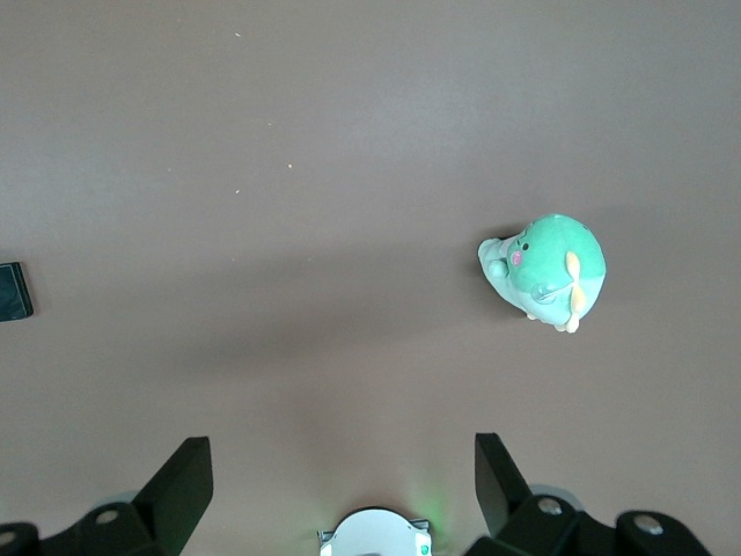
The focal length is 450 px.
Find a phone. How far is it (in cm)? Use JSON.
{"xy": [13, 291], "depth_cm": 64.4}
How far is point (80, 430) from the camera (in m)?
0.711
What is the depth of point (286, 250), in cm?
64.2
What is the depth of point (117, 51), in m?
0.586
